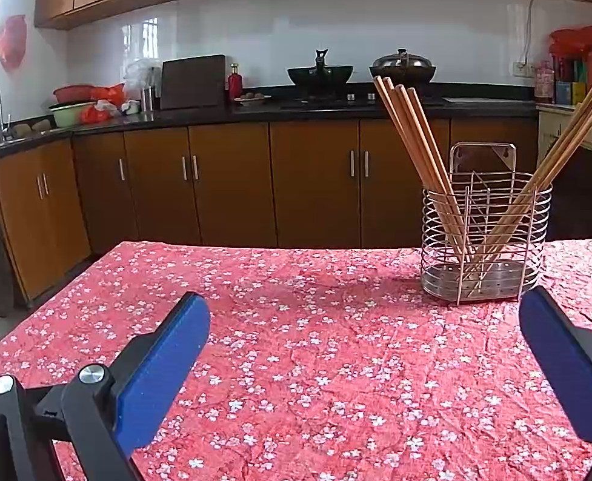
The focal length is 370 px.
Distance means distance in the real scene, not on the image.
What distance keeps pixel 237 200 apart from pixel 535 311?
5.335 feet

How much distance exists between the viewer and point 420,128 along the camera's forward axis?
302 millimetres

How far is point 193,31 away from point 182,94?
1.305ft

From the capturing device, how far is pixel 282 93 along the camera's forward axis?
1973mm

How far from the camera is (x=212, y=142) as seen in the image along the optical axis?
158.1 cm

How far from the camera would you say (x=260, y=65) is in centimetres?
194.8

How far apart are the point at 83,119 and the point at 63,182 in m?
0.476

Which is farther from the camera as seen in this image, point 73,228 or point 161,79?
point 161,79

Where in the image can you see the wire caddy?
(483, 248)

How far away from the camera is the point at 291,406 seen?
28.3 centimetres

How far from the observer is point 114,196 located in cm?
179.3

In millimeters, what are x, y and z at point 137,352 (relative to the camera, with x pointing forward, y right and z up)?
(87, -41, -30)

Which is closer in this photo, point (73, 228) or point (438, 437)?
point (438, 437)

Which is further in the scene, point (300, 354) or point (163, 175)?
point (163, 175)

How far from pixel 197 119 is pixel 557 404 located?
64.10 inches

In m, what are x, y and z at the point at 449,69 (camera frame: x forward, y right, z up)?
(1.773, 0.829, 0.933)

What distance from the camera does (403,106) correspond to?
0.293m

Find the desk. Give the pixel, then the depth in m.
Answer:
(305, 397), 0.292 m

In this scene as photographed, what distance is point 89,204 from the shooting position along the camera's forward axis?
1.850 metres
